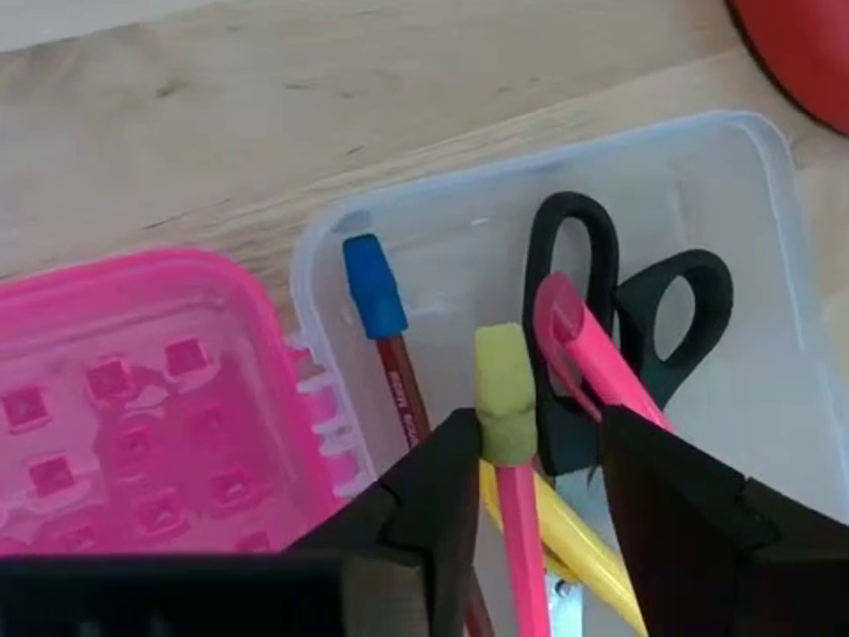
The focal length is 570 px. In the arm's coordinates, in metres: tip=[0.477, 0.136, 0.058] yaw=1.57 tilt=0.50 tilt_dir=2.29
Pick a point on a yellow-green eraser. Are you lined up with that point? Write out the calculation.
Yellow-green eraser: at (506, 416)
Going straight down, the gripper lands at: (536, 423)
Gap right in the image ~ -0.006 m
Gap up in the image ~ 0.002 m
Image right, in the arm's axes = (cos(yaw), sin(yaw)) = (cos(1.57), sin(1.57)) = (0.001, 1.000)
Image up, in the arm's axes = (-sin(yaw), cos(yaw)) = (-1.000, 0.001)
Move = gap right * image right + gap up * image up = -0.006 * (0.001, 1.000) + 0.002 * (-1.000, 0.001) = (-0.002, -0.006) m
New position = tip + move = (0.477, 0.136) + (-0.002, -0.006) = (0.475, 0.130) m
Length of the move = sqrt((-0.002)**2 + (-0.006)**2) = 0.006 m
Lined up (within 0.02 m)? 0.006 < 0.02, so yes
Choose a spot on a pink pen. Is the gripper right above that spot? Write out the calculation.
Pink pen: at (595, 360)
Going straight down, the gripper lands at: (536, 423)
Gap right in the image ~ 0.033 m
Gap up in the image ~ 0.009 m
Image right, in the arm's axes = (cos(yaw), sin(yaw)) = (cos(1.57), sin(1.57)) = (0.001, 1.000)
Image up, in the arm's axes = (-sin(yaw), cos(yaw)) = (-1.000, 0.001)
Move = gap right * image right + gap up * image up = 0.033 * (0.001, 1.000) + 0.009 * (-1.000, 0.001) = (-0.009, 0.033) m
New position = tip + move = (0.477, 0.136) + (-0.009, 0.033) = (0.468, 0.169) m
Length of the move = sqrt((-0.009)**2 + 0.033**2) = 0.034 m
Lined up (within 0.02 m)? 0.034 >= 0.02, so no
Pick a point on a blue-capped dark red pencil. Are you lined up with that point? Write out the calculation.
Blue-capped dark red pencil: at (388, 347)
Going straight down, the gripper lands at: (536, 423)
Gap right in the image ~ -0.018 m
Gap up in the image ~ 0.013 m
Image right, in the arm's axes = (cos(yaw), sin(yaw)) = (cos(1.57), sin(1.57)) = (0.001, 1.000)
Image up, in the arm's axes = (-sin(yaw), cos(yaw)) = (-1.000, 0.001)
Move = gap right * image right + gap up * image up = -0.018 * (0.001, 1.000) + 0.013 * (-1.000, 0.001) = (-0.013, -0.018) m
New position = tip + move = (0.477, 0.136) + (-0.013, -0.018) = (0.464, 0.118) m
Length of the move = sqrt((-0.013)**2 + (-0.018)**2) = 0.022 m
Lined up (within 0.02 m)? 0.022 >= 0.02, so no
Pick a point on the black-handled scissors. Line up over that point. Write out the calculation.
Black-handled scissors: at (646, 333)
Going straight down, the gripper lands at: (536, 423)
Gap right in the image ~ 0.056 m
Gap up in the image ~ 0.015 m
Image right, in the arm's axes = (cos(yaw), sin(yaw)) = (cos(1.57), sin(1.57)) = (0.001, 1.000)
Image up, in the arm's axes = (-sin(yaw), cos(yaw)) = (-1.000, 0.001)
Move = gap right * image right + gap up * image up = 0.056 * (0.001, 1.000) + 0.015 * (-1.000, 0.001) = (-0.015, 0.056) m
New position = tip + move = (0.477, 0.136) + (-0.015, 0.056) = (0.462, 0.192) m
Length of the move = sqrt((-0.015)**2 + 0.056**2) = 0.058 m
Lined up before moving (within 0.02 m)? 0.058 >= 0.02, so no
